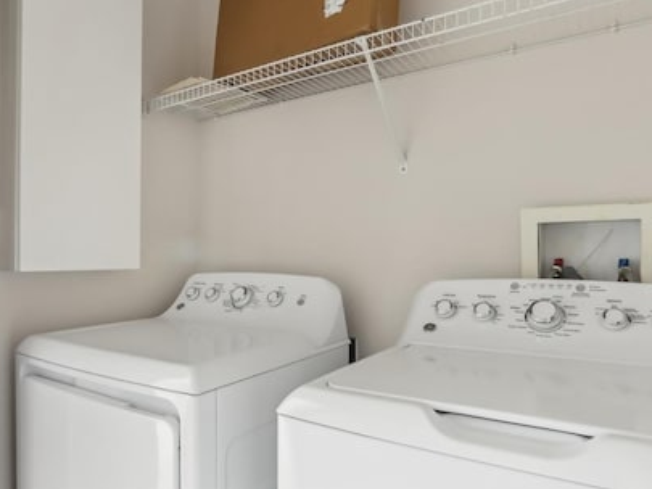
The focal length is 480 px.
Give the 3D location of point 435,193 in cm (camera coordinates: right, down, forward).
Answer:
(32, -15, 148)

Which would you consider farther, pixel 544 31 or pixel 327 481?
pixel 544 31

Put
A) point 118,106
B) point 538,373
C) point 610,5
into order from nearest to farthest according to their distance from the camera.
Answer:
point 538,373
point 610,5
point 118,106

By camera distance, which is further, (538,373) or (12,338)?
(12,338)

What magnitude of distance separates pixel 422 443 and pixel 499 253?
30.7 inches

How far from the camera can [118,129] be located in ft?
4.88

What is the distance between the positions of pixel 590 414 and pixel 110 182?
136cm

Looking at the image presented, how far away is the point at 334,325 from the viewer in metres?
1.42

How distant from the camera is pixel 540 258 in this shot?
4.36 ft

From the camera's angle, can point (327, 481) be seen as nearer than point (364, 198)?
Yes

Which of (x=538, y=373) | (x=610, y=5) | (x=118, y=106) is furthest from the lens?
(x=118, y=106)

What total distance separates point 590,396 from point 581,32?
0.94 meters

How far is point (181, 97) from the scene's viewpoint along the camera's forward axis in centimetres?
163

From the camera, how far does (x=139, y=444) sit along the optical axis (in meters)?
0.96

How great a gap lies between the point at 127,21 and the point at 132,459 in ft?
4.31

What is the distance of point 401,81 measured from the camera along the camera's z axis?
1.55 m

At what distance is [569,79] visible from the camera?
1327 mm

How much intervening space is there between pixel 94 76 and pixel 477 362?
52.2 inches

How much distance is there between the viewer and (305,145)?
5.62 feet

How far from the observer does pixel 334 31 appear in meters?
1.35

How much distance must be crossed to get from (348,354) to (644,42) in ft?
3.59

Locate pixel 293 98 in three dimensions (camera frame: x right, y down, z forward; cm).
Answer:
(-12, -52, 173)

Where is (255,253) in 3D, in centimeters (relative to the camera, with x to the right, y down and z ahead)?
(-27, 3, 180)
